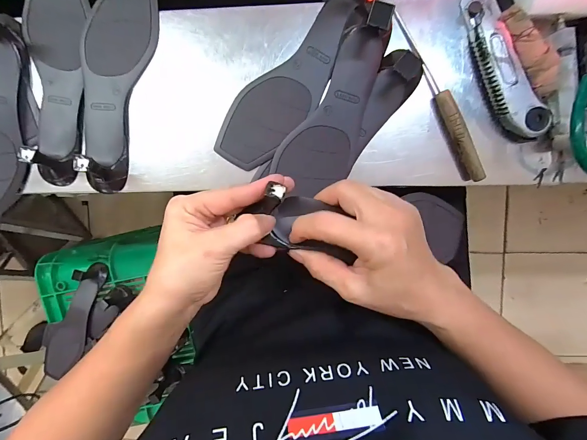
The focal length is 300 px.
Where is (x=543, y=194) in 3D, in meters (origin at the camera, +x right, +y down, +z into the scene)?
(1.119, -0.116, 1.399)

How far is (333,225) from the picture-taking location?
0.705 ft

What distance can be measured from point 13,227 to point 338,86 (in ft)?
3.66

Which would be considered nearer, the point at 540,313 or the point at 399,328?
the point at 399,328

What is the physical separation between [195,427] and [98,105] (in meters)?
0.33

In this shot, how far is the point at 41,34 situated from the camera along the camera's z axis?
318mm

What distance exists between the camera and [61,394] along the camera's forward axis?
0.24 meters

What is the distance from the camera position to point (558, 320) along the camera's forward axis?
1329 millimetres

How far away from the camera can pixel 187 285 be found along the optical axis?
214 mm

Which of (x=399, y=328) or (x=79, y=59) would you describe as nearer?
(x=399, y=328)

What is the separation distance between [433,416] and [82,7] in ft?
1.61

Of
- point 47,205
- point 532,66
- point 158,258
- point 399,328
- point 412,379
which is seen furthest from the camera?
point 47,205

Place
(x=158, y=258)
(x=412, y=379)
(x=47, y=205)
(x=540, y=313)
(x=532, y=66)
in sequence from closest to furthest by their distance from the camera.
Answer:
(x=412, y=379)
(x=158, y=258)
(x=532, y=66)
(x=47, y=205)
(x=540, y=313)

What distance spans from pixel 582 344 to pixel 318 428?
1616 millimetres

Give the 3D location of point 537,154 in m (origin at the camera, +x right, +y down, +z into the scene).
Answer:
(0.274, -0.074, 0.349)

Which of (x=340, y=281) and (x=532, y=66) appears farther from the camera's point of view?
(x=532, y=66)

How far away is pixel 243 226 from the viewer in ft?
0.74

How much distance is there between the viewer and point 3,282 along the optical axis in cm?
117.4

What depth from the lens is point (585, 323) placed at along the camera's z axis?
4.087 ft

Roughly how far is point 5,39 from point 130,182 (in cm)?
19.7

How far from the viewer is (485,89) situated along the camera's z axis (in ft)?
1.08

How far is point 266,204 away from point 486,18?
300 mm

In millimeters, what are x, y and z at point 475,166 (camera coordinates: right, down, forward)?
(191, -56, 325)
